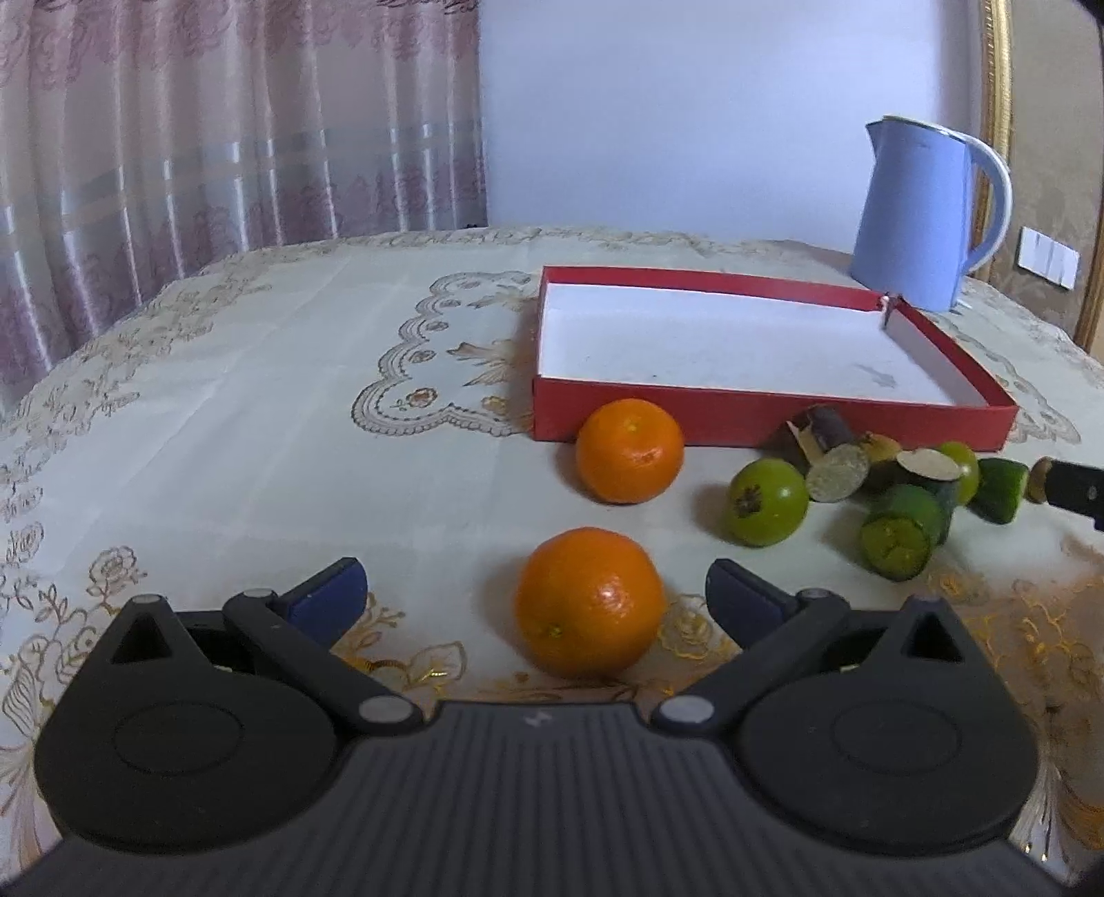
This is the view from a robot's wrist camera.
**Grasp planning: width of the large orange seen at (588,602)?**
4.2 centimetres

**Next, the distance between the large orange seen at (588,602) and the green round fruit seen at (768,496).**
8.9 centimetres

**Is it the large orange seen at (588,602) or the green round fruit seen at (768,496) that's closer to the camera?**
The large orange

